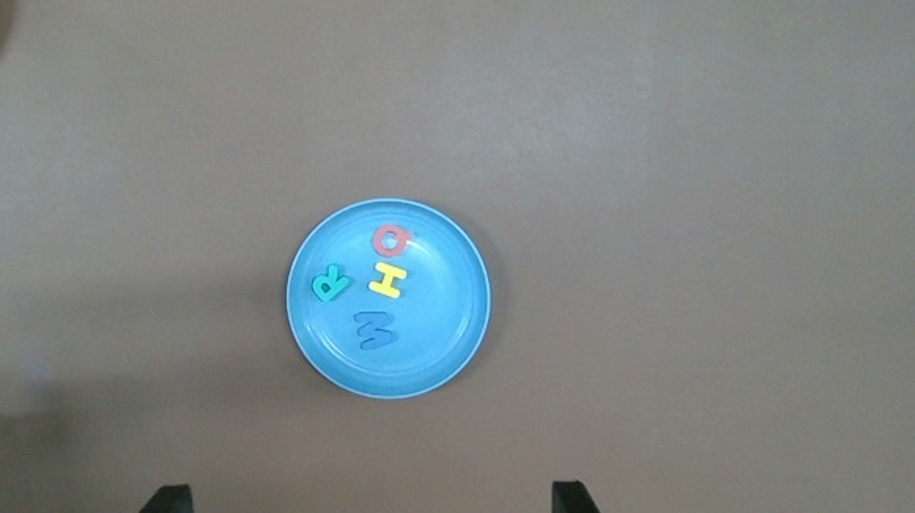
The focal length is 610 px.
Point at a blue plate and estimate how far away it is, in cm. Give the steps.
Position in the image: (388, 302)
Edge pixels: (287, 298), (488, 298)
Size in the image = 488 - 287 = 201 px
Actual size ~ 19.6 cm
Distance from the camera = focal length * actual size / size in the image = 610 * 19.6 / 201 = 59.5 cm
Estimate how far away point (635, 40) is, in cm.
57.4
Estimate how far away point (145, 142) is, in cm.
60.0
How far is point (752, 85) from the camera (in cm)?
57.7
